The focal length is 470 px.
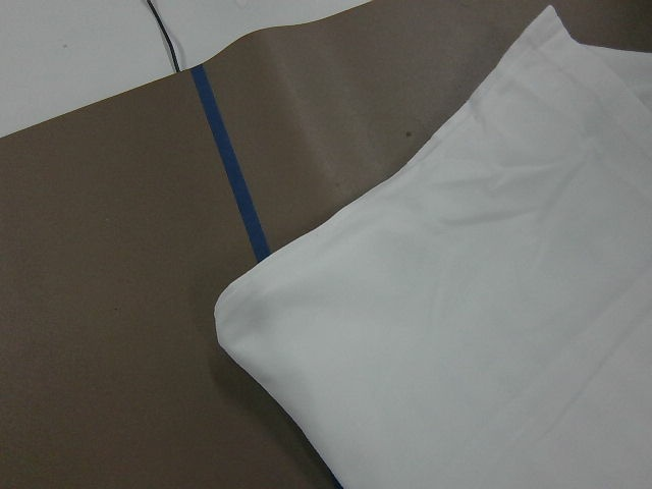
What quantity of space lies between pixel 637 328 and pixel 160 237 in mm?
297

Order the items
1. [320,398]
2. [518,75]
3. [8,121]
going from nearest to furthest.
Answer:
[320,398] < [518,75] < [8,121]

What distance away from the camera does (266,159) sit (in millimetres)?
325

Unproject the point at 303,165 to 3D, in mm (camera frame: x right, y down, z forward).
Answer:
(-16, -56, 322)

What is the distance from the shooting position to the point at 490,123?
320 mm

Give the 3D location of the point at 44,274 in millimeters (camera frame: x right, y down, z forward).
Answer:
(-187, 18, 313)

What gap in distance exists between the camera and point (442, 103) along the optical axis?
12.91 inches

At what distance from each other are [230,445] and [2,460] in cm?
13.8

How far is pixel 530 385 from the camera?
10.55 inches

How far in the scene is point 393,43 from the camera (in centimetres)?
34.6

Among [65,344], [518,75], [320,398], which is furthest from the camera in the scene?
[518,75]

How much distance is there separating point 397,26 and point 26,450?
372mm

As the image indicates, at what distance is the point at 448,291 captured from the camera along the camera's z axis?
0.944 feet

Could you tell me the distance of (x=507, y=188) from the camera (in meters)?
0.305

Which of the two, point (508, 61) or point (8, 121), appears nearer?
point (508, 61)

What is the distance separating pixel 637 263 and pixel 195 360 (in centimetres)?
27.3

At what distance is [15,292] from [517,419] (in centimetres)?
32.0

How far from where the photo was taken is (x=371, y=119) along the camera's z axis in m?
0.328

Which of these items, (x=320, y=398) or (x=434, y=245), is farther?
(x=434, y=245)

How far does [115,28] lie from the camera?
0.497m

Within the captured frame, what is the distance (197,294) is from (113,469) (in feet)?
0.360

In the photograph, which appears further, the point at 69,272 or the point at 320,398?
the point at 69,272

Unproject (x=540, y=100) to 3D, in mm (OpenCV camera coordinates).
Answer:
(146, -100, 322)
